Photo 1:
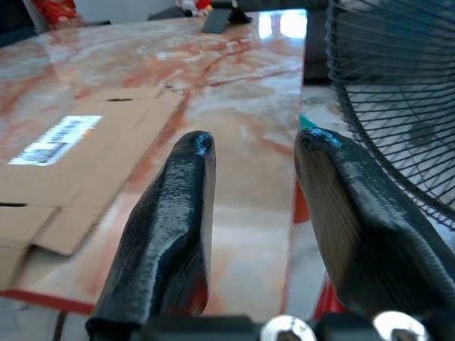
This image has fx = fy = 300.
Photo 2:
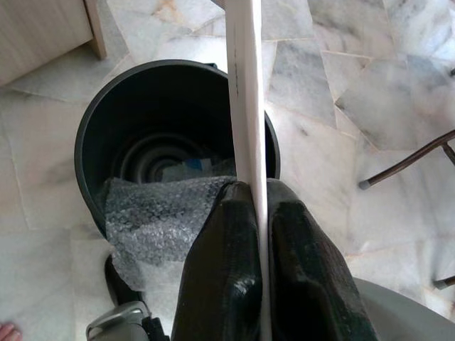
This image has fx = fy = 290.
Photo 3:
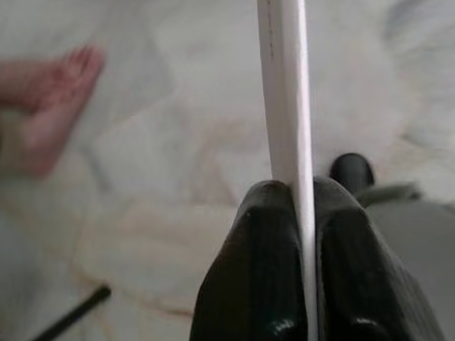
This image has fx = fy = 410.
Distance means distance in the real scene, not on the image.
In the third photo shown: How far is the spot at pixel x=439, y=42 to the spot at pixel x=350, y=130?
18.5 cm
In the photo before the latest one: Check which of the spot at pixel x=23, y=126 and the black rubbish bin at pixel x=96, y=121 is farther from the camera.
the spot at pixel x=23, y=126
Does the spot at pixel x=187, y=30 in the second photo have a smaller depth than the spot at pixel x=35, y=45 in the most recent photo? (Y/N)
Y
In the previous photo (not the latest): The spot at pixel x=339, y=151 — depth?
83.0 cm
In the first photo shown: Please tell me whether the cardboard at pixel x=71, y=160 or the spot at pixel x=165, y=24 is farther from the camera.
the spot at pixel x=165, y=24
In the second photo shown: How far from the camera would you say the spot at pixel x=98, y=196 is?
39.5 cm
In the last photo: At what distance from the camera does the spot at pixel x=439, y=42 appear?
58.0 cm
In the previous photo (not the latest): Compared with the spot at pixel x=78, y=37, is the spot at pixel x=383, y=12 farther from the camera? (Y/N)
Y
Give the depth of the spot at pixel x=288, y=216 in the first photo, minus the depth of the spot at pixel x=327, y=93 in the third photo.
-40.5 cm
